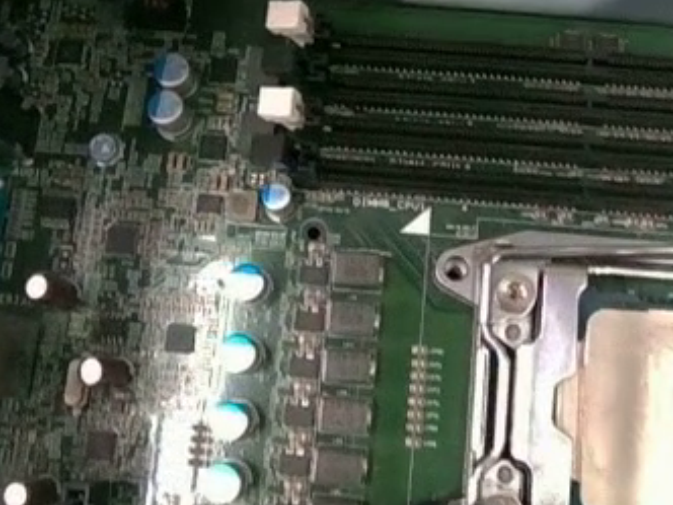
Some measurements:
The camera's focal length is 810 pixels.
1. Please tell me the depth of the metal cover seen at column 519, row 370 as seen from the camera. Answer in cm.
16.6 centimetres
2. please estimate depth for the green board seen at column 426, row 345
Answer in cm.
17.4 centimetres
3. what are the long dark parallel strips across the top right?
They are memory module (DIMM) slots.
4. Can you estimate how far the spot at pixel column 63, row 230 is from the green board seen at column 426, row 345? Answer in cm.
8.5 centimetres
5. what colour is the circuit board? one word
Green
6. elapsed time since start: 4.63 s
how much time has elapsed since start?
4.63 s
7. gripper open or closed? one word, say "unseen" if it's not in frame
Unseen
